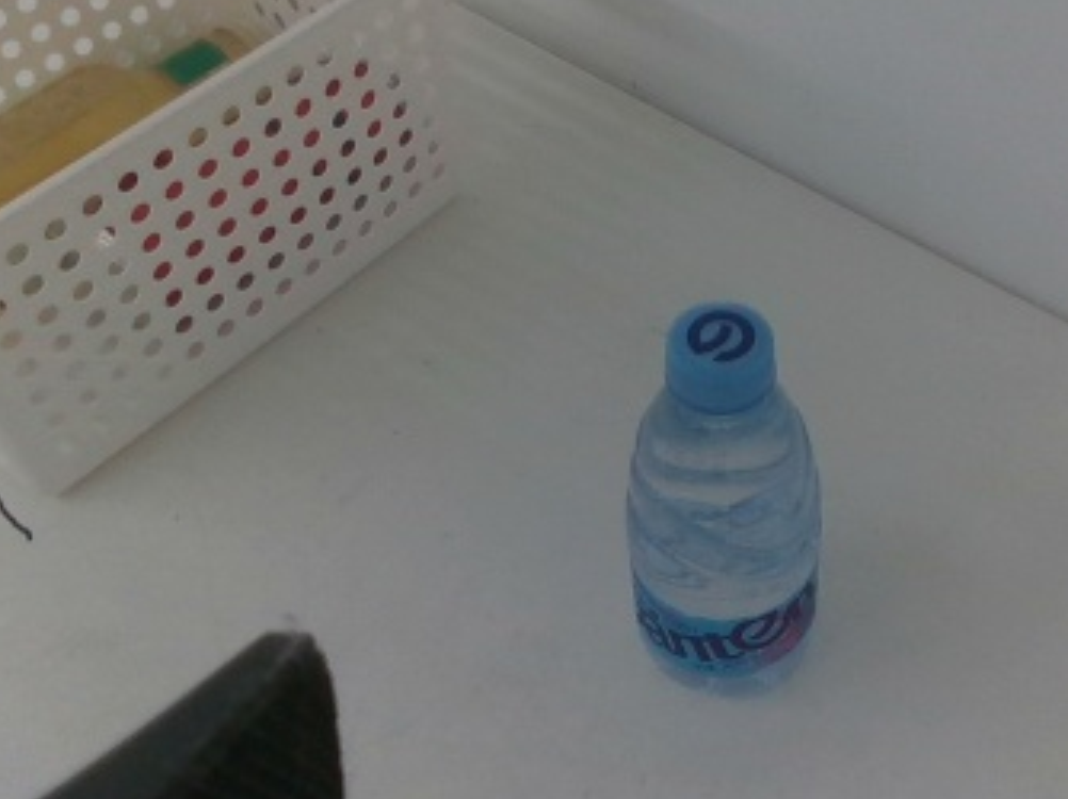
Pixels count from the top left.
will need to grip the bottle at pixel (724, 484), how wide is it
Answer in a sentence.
For the bottle at pixel (724, 484), the width is 5.8 cm.

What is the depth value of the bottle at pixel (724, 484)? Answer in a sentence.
From the viewpoint of this photo, the bottle at pixel (724, 484) is 41.7 cm away.

